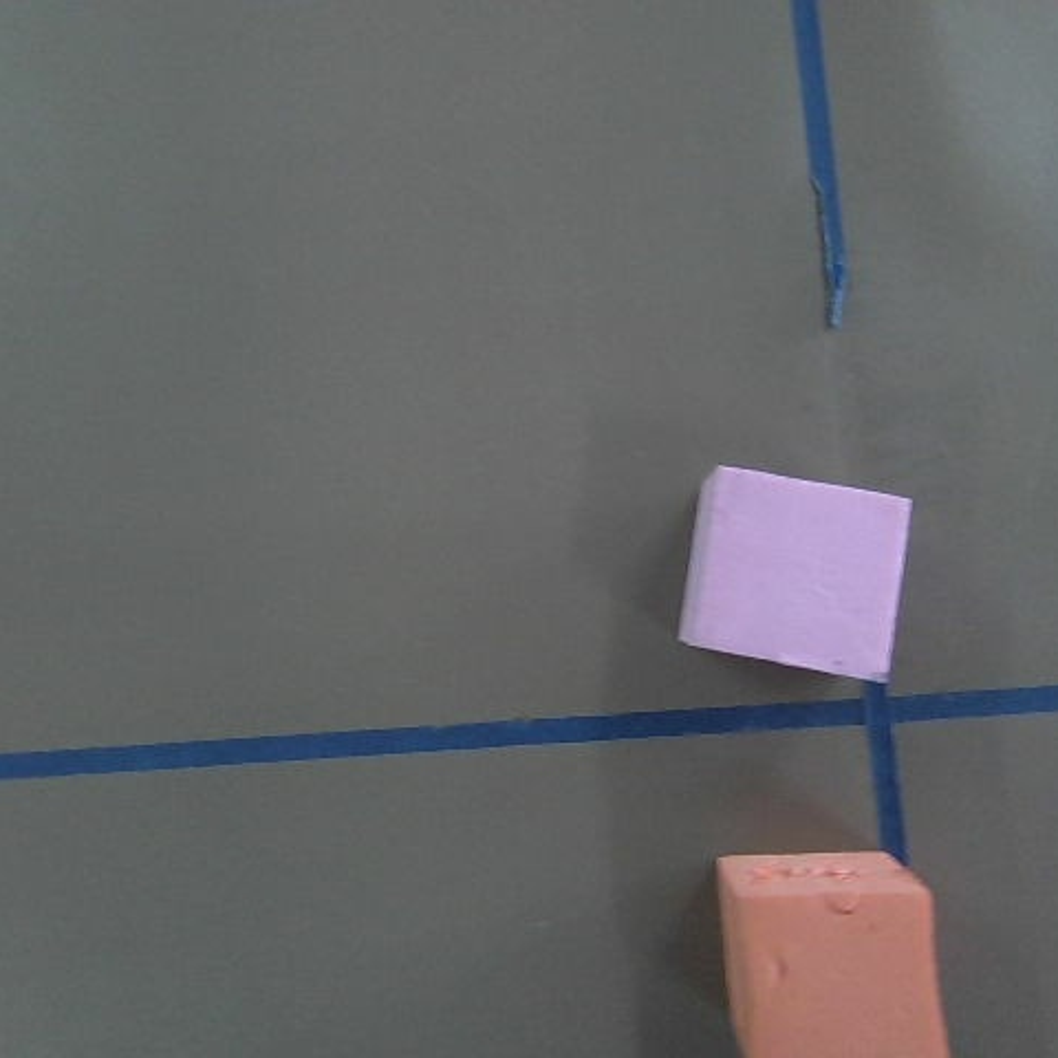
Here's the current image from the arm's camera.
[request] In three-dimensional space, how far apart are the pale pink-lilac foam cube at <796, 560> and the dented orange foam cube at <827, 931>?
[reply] roughly 11 cm
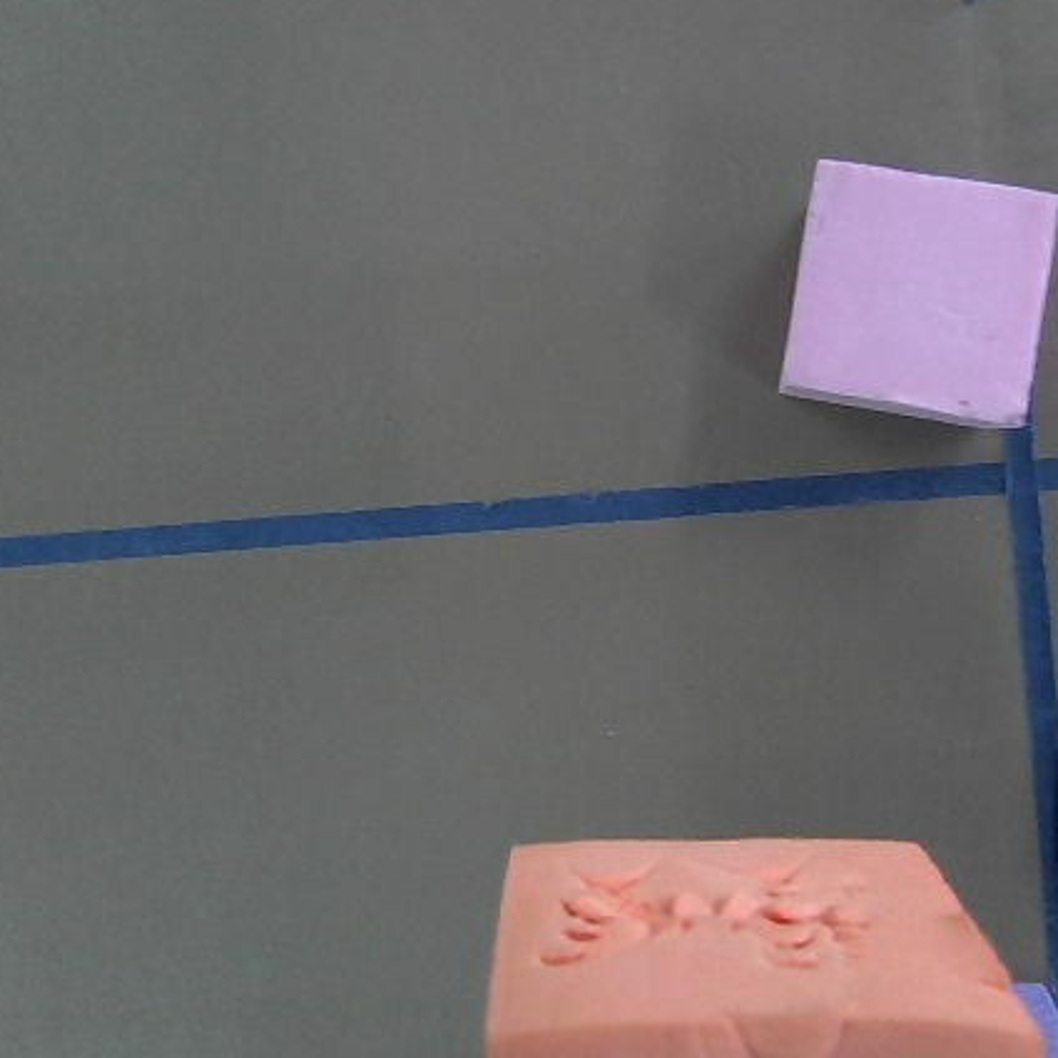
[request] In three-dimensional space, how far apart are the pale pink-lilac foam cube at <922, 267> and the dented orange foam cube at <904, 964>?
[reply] roughly 20 cm
